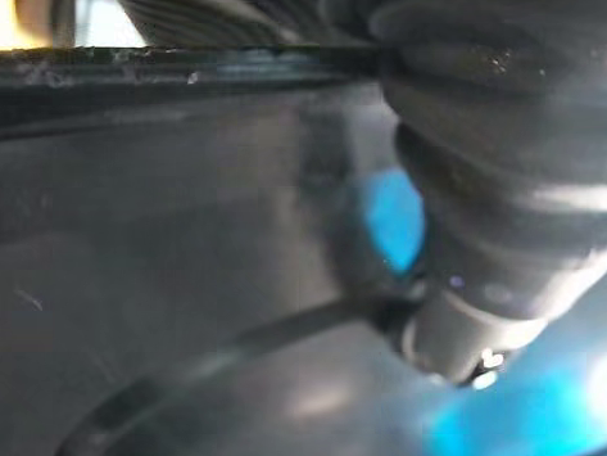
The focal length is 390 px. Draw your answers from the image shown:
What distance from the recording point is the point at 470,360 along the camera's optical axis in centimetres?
9.5

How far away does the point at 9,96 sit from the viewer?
57 millimetres

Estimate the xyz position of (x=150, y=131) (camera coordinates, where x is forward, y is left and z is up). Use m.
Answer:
(0.085, 0.032, 0.020)

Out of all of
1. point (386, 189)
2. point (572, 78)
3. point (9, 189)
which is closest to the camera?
point (572, 78)

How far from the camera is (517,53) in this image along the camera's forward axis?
5.2 centimetres

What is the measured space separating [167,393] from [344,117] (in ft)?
0.272

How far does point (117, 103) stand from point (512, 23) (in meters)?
0.056

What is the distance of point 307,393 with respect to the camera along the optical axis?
0.362ft

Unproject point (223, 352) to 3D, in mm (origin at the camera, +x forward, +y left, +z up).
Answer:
(103, 22, -34)

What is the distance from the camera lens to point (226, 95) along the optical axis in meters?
0.068

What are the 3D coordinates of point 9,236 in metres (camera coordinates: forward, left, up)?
(0.081, 0.061, -0.002)

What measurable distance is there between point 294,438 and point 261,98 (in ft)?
0.312

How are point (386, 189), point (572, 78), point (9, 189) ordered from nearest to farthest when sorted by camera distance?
point (572, 78), point (9, 189), point (386, 189)

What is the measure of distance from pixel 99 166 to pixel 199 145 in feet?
0.068

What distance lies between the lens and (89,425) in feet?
0.316

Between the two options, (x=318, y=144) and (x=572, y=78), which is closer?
(x=572, y=78)

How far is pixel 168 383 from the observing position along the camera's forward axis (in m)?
0.100

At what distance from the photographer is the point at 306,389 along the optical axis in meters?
0.110

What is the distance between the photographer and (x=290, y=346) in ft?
0.351

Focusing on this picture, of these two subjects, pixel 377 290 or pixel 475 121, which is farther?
pixel 377 290

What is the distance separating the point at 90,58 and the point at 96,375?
0.074 meters
